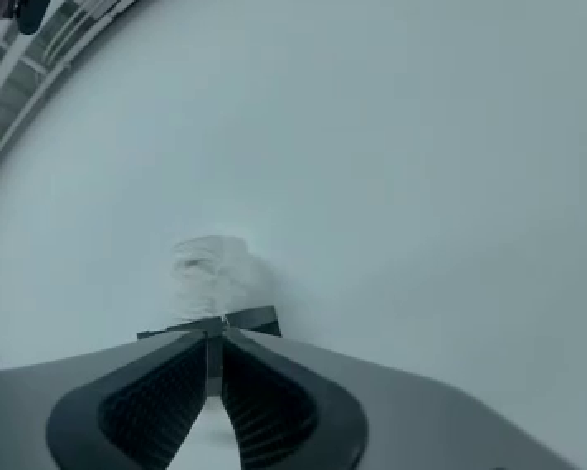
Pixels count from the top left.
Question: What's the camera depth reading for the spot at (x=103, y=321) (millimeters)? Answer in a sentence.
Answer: The estimated depth of the spot at (x=103, y=321) from the camera is 404 mm.

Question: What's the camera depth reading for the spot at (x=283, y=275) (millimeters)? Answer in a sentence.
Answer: The estimated depth of the spot at (x=283, y=275) from the camera is 356 mm.

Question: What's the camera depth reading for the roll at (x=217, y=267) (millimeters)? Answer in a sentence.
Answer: The estimated depth of the roll at (x=217, y=267) from the camera is 280 mm.

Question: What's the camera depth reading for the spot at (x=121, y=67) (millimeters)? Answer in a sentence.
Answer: The estimated depth of the spot at (x=121, y=67) from the camera is 649 mm.

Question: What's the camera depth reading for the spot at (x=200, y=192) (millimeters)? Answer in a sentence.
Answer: The estimated depth of the spot at (x=200, y=192) from the camera is 421 mm.

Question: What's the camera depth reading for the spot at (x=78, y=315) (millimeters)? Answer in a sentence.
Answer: The estimated depth of the spot at (x=78, y=315) from the camera is 426 mm.

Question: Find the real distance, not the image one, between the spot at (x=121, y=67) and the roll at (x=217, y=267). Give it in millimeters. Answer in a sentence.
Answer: The straight-line distance between the spot at (x=121, y=67) and the roll at (x=217, y=267) is 924 mm.

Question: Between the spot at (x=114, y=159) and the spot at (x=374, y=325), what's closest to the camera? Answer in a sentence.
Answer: The spot at (x=114, y=159) and the spot at (x=374, y=325) differ in depth, and the closer of them is the spot at (x=374, y=325).

